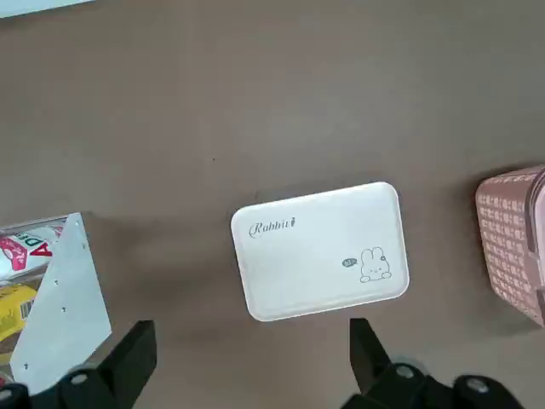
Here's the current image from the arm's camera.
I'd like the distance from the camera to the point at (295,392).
~643 mm
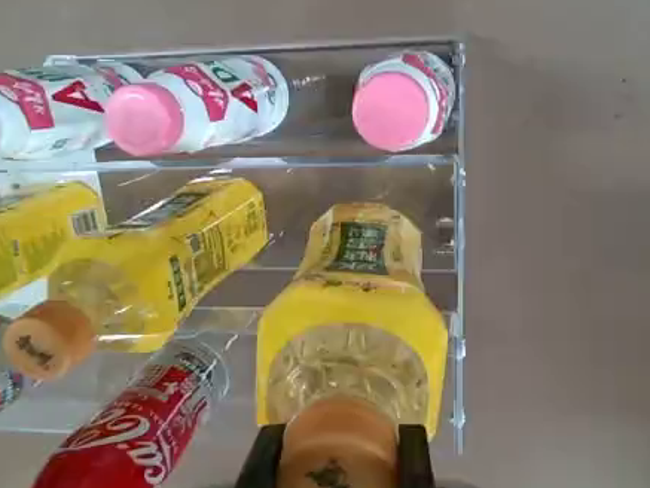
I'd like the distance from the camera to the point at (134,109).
~327 mm
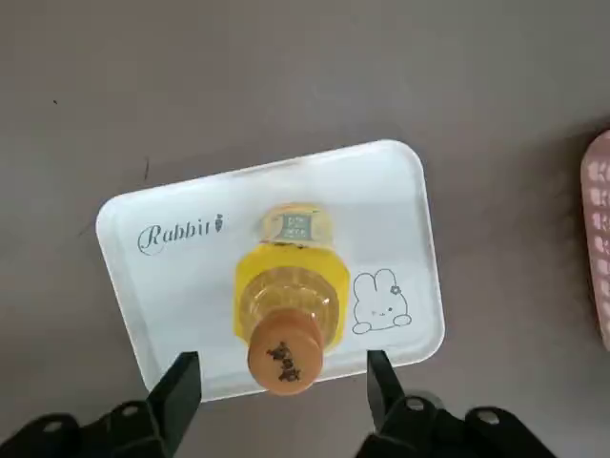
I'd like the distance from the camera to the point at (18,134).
~334 mm
